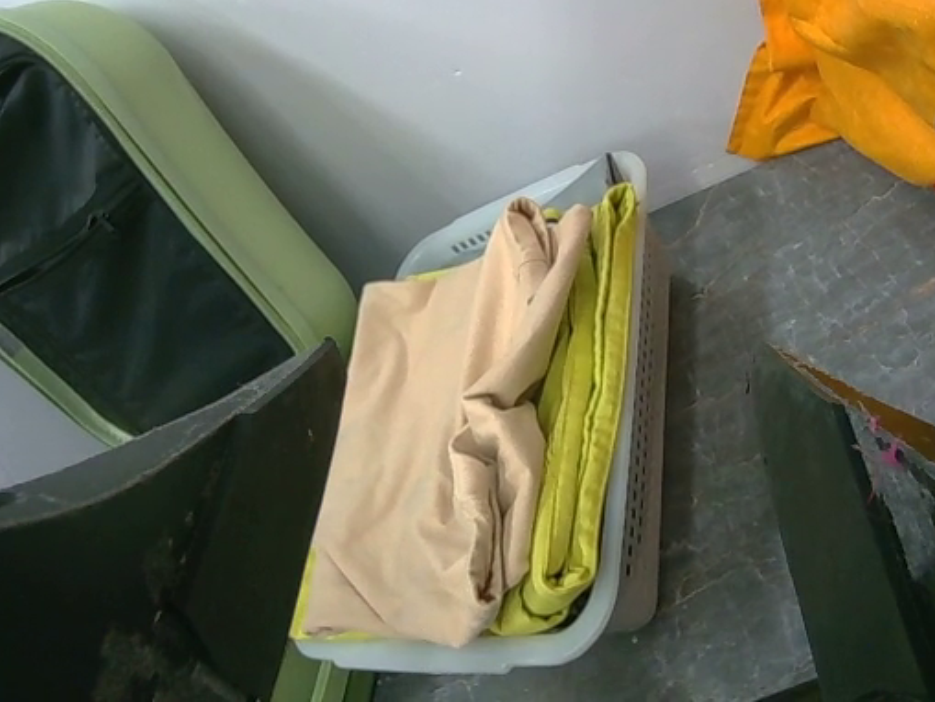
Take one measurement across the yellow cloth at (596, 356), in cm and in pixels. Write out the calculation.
Real size ~ 26.5 cm
Edges: (537, 633), (633, 187)
Size in pixels = sqrt((633 - 537)**2 + (633 - 187)**2) = 456 px
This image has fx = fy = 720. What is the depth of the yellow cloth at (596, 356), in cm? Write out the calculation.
Distance = focal length * real size / size in pixels = 720 * 26.5 / 456 = 41.8 cm
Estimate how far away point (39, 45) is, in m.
0.472
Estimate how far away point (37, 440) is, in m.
0.791
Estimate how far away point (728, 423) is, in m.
0.476
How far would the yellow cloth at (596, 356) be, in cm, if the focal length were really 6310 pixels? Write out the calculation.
Distance = focal length * real size / size in pixels = 6310 * 26.5 / 456 = 366.7 cm
